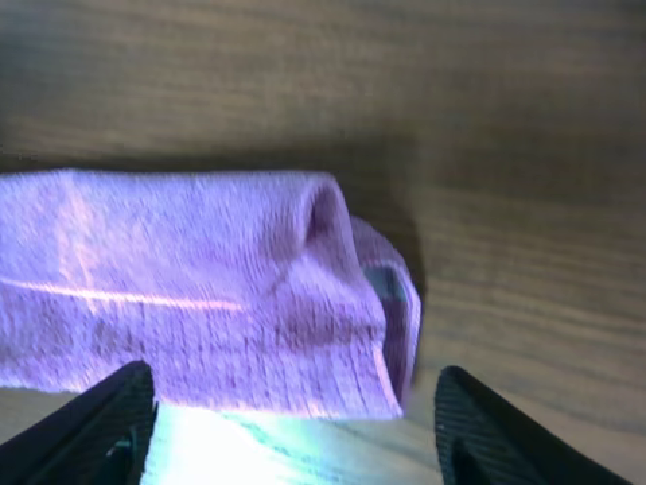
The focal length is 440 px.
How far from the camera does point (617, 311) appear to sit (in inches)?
6.81

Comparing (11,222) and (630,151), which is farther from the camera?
(11,222)

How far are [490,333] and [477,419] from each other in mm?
110

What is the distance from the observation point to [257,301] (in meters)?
0.175

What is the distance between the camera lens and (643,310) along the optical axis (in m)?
0.172

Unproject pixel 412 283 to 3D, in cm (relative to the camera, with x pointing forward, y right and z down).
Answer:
(18.6, 3.7, 1.7)

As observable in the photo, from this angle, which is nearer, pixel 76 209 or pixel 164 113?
pixel 76 209

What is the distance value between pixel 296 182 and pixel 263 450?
0.395ft

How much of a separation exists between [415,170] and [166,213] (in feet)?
0.347

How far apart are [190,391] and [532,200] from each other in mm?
163

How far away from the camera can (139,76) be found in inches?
8.37

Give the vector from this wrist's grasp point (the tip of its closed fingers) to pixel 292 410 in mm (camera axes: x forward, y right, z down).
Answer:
(79, -5, 32)

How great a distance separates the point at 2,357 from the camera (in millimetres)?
203

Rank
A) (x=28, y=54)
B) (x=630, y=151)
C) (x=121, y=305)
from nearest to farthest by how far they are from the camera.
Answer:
(x=630, y=151), (x=121, y=305), (x=28, y=54)

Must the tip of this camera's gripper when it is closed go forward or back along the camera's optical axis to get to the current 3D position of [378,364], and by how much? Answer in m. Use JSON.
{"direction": "forward", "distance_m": 0.068}

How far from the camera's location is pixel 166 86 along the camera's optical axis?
21.0cm

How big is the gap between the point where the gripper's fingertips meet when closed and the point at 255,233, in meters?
0.083

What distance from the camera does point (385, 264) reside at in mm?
175

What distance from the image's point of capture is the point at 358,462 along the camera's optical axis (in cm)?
18.6

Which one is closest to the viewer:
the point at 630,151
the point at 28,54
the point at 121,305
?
the point at 630,151

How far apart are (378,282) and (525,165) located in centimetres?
7.5

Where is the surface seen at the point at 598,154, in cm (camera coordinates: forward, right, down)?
(17.7, 10.7, -3.4)

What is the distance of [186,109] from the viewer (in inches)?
8.16

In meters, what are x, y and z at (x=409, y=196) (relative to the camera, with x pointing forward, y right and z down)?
(0.188, 0.036, -0.020)

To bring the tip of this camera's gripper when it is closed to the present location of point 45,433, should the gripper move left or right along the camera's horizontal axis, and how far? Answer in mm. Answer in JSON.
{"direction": "left", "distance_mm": 33}

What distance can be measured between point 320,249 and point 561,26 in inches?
5.25

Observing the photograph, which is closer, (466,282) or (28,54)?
(466,282)
